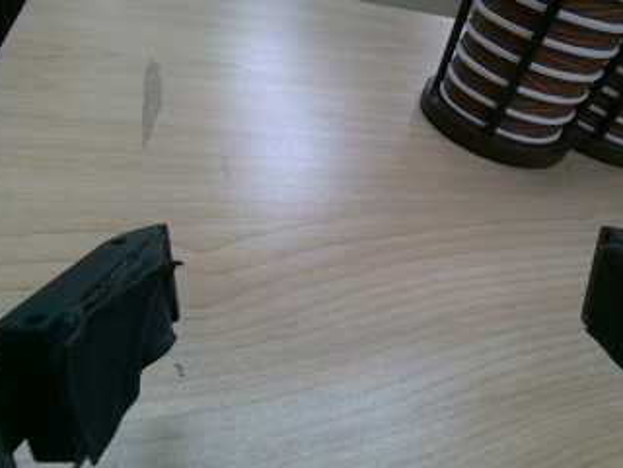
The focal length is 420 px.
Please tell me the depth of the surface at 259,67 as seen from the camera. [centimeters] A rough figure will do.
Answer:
28 centimeters
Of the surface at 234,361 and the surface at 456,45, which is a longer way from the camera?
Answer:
The surface at 456,45
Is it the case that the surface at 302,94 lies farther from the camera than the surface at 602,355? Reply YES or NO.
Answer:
YES
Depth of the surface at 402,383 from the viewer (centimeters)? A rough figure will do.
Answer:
14 centimeters
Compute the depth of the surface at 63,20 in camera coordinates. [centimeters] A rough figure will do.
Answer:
27 centimeters
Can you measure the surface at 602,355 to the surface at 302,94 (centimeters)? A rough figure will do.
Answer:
21 centimeters
